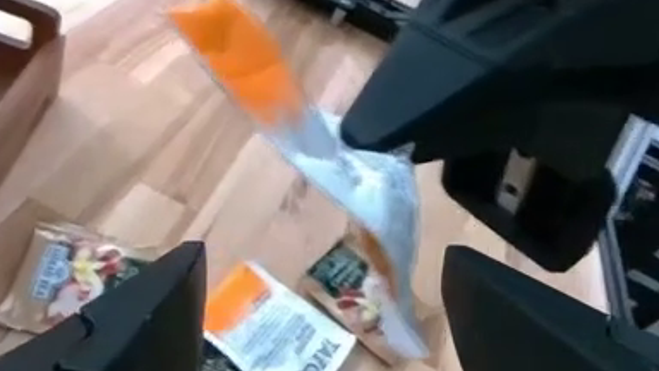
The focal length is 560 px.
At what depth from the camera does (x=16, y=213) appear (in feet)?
0.971

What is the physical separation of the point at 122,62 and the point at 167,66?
0.035m

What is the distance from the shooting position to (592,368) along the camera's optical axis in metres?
0.068

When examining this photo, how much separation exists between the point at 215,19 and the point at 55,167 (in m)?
0.254

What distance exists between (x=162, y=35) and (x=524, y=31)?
38.8 cm

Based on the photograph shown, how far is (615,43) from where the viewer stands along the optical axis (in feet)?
0.445

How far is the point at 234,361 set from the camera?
0.289 metres

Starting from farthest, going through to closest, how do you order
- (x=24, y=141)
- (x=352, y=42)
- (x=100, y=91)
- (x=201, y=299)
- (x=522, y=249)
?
(x=352, y=42) > (x=100, y=91) > (x=24, y=141) > (x=522, y=249) > (x=201, y=299)

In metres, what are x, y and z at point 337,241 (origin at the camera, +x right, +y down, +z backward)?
(0.004, 0.038, -0.383)

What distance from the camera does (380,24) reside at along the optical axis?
24.16 inches

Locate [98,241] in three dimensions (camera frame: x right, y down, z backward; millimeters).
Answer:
(-130, 31, -303)

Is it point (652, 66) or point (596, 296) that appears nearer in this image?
point (652, 66)

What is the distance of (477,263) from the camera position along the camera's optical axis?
9.9 cm

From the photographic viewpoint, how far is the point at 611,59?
13.9cm

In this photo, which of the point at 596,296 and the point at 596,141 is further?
the point at 596,296

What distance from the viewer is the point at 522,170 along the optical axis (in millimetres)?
204

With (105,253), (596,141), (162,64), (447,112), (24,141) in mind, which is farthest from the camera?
(162,64)

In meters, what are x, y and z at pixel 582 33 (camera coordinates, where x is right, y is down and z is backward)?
(0.059, -0.036, -0.134)

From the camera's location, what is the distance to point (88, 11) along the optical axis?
0.445 metres

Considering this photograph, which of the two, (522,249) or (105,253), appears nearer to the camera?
(522,249)

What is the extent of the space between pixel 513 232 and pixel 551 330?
0.147m

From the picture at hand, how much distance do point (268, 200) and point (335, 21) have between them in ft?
0.948

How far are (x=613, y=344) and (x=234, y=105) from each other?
39.4cm
